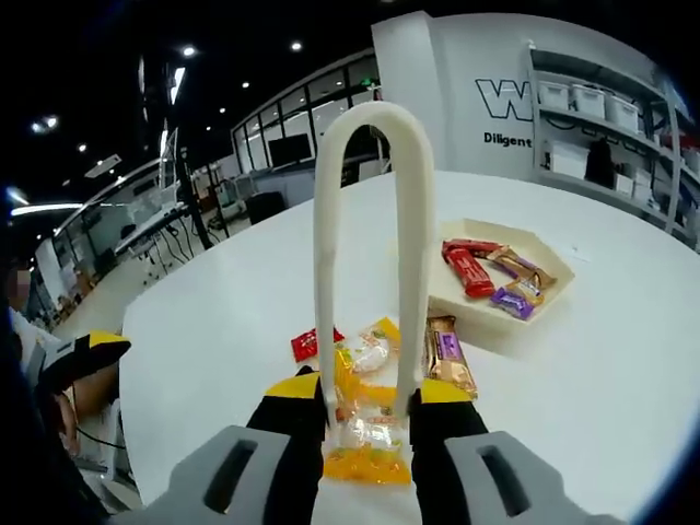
From where the camera is, is the point at (x=455, y=149) the more distant one compared to the point at (x=480, y=374)? True or false? -> True.
Quick sanity check: the point at (x=360, y=388) more than 7.1 centimeters out from the camera? True or false? -> True.
Estimate the real-world distance between the point at (x=360, y=388) and the point at (x=480, y=374). -> About 9.3 centimeters.
Roughly how far is the point at (x=455, y=149) from the point at (x=439, y=200) in the actual scene? -> About 217.6 centimeters.
If you measured from the camera, how much farther would the point at (x=516, y=124) be than the point at (x=471, y=412)? -> About 149.4 centimeters.
Camera-wise, the point at (x=439, y=200) or the point at (x=389, y=371), which is closer? -> The point at (x=389, y=371).
